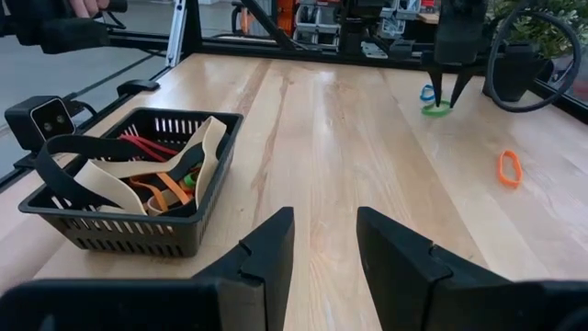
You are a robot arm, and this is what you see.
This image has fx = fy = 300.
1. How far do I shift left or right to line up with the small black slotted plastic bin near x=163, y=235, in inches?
3.8 in to the left.
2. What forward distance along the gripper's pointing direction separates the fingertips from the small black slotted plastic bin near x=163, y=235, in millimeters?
72 mm.
